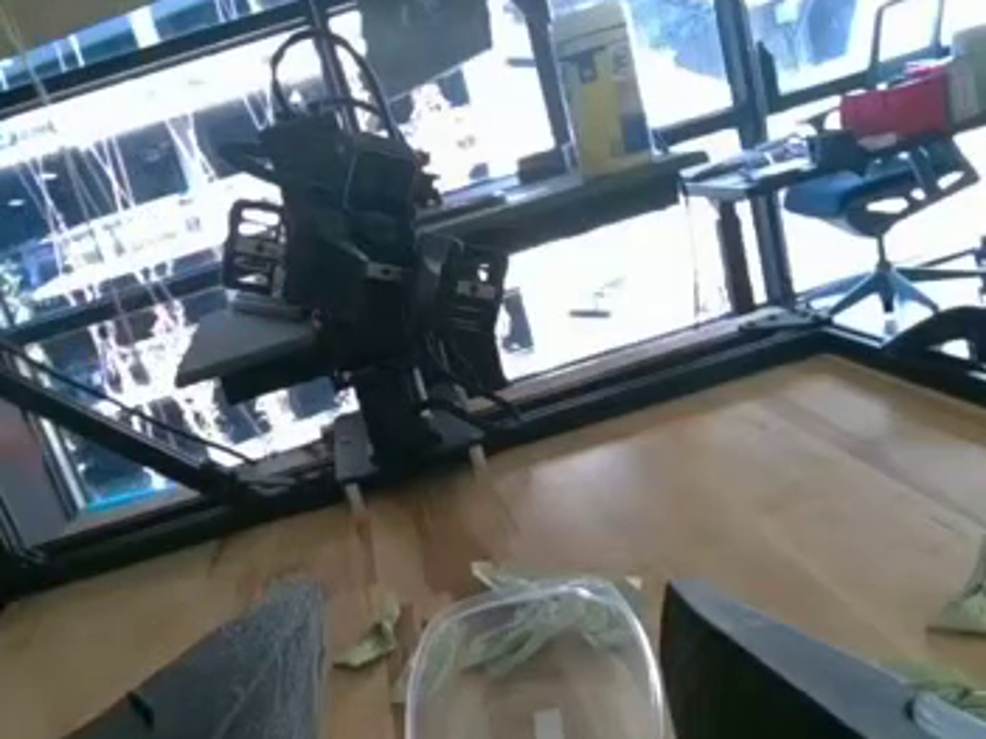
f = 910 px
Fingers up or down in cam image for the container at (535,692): Down.
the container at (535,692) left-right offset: 4.6 cm right.
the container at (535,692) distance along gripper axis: 26.3 cm.
